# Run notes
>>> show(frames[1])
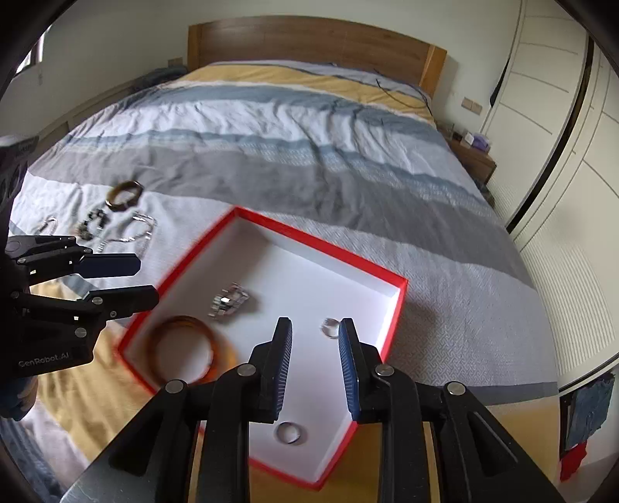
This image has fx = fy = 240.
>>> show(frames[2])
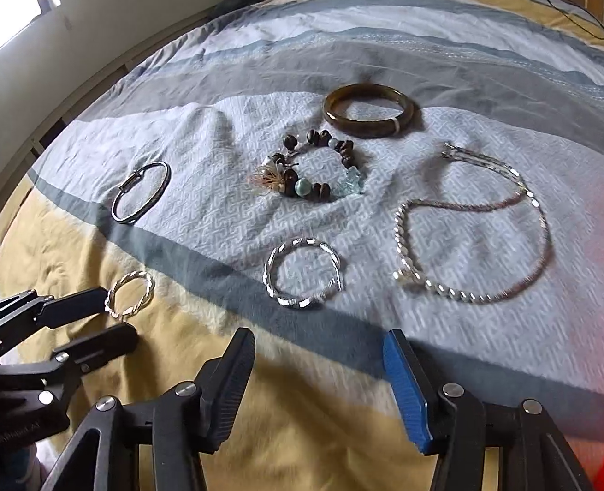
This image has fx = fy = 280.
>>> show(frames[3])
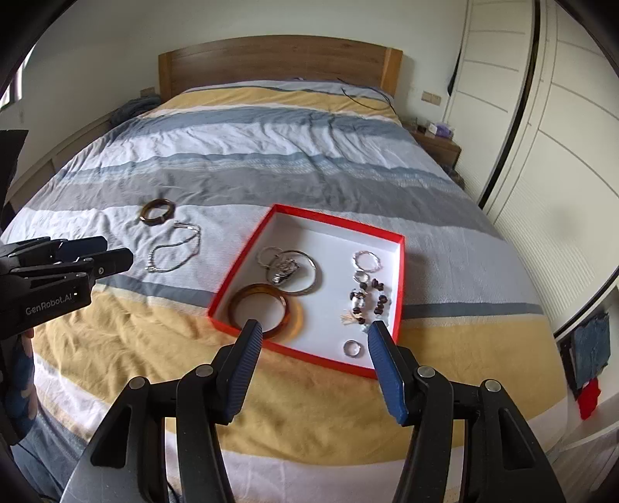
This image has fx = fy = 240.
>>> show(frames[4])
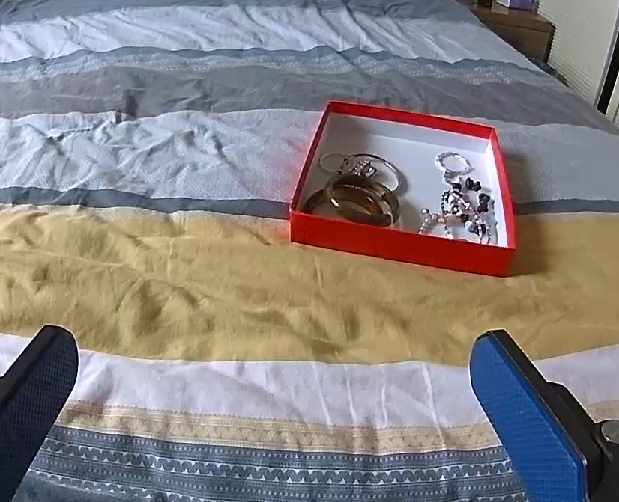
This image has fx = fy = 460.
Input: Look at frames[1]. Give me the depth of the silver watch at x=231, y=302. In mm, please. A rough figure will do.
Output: 222
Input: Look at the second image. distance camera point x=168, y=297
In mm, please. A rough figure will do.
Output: 152
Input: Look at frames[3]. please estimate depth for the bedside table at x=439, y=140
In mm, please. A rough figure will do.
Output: 1342
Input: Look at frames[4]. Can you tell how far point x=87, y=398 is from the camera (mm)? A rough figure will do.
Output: 274
